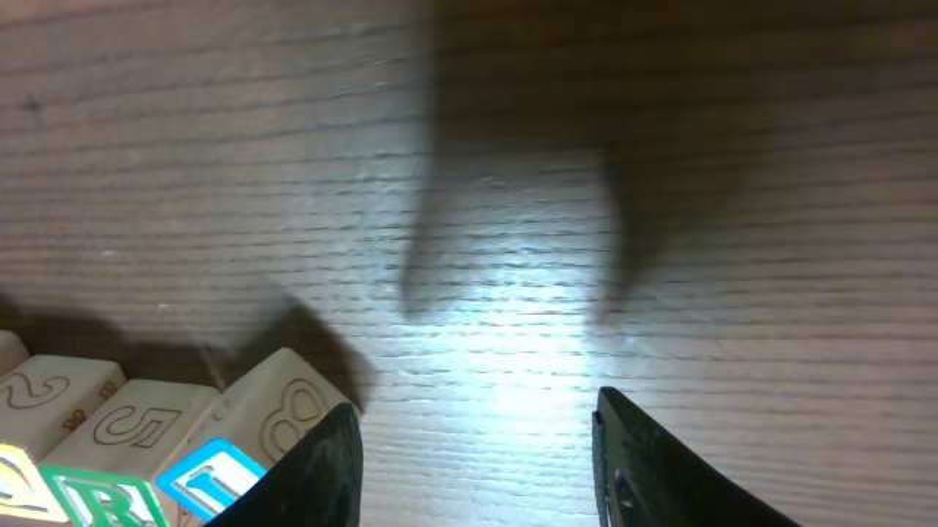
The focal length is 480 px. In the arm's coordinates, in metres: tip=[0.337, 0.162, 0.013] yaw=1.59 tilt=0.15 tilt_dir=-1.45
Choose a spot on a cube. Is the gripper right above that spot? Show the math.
Cube: at (56, 388)
Going straight down, the gripper lands at: (479, 361)
Error right in the image ≈ -0.113 m
Error up in the image ≈ -0.015 m
Image right, in the arm's axes = (cos(yaw), sin(yaw)) = (cos(1.59), sin(1.59)) = (-0.019, 1.000)
Image up, in the arm's axes = (-sin(yaw), cos(yaw)) = (-1.000, -0.019)
Move = error right × image right + error up × image up = -0.113 × (-0.019, 1.000) + (-0.015) × (-1.000, -0.019) = (0.017, -0.113) m
New position = tip + move = (0.337, 0.162) + (0.017, -0.113) = (0.354, 0.049) m
Distance to move = √(0.017² + (-0.113)²) = 0.114 m
Lined up (within 0.02 m)? 0.114 ≥ 0.02, so no
